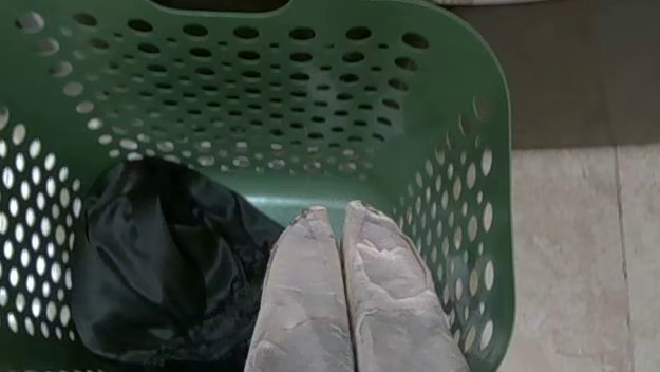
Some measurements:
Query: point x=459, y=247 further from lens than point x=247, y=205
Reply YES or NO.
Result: NO
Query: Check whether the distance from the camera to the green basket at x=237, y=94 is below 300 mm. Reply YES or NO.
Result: NO
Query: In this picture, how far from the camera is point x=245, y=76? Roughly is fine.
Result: Around 547 mm
